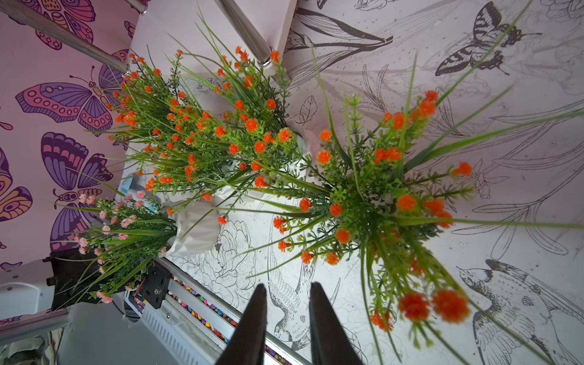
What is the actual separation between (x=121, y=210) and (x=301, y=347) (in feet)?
0.981

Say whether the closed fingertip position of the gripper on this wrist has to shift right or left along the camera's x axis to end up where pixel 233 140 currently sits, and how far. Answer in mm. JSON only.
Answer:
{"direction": "left", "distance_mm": 47}

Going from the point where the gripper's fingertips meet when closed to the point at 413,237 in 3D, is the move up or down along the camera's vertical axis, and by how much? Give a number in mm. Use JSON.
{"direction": "up", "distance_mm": 21}

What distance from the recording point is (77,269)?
0.346 metres

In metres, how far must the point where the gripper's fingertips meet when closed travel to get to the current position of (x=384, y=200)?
0.078

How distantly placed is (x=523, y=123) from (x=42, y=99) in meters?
0.904

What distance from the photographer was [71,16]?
1.705 ft

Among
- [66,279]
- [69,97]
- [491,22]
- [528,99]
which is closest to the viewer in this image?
[528,99]

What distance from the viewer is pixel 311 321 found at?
0.278ft

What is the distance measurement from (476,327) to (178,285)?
0.461 meters

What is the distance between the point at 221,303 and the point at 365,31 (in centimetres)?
47.2

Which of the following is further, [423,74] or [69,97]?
[69,97]

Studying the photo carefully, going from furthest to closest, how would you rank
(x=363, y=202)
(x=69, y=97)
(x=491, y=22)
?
(x=69, y=97) > (x=491, y=22) > (x=363, y=202)

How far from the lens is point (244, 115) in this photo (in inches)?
7.18

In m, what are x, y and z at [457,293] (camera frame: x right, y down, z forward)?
(0.054, 0.034, 0.065)

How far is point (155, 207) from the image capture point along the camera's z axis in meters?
0.303

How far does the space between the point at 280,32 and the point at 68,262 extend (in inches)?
19.30

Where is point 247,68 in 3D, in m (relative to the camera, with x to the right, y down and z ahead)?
(-0.036, -0.096, 0.192)

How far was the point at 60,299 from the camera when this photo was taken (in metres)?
0.320

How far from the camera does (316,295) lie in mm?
85

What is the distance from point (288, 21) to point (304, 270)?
1.131 ft

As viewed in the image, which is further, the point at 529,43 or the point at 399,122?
the point at 529,43

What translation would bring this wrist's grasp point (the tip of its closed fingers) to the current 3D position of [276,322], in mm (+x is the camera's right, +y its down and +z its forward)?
(-16, 147, 208)

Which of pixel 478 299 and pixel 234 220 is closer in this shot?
pixel 478 299

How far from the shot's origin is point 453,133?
23.7cm

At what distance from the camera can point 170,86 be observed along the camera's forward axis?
30.8 centimetres

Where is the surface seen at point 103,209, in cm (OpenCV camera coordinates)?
(-23.2, 3.6, 26.1)
